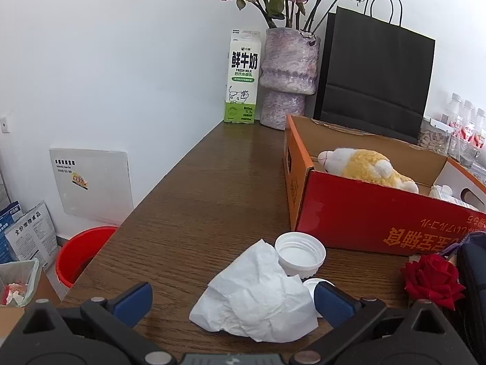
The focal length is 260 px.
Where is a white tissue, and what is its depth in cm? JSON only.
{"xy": [252, 299], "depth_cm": 13.9}
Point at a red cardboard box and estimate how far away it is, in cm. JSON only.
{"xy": [348, 213], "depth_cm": 19.7}
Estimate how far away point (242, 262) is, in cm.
15.5
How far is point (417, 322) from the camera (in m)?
0.07
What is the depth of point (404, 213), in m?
0.19
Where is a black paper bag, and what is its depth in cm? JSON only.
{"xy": [375, 77], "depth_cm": 44.7}
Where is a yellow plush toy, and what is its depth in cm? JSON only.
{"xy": [365, 165], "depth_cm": 24.3}
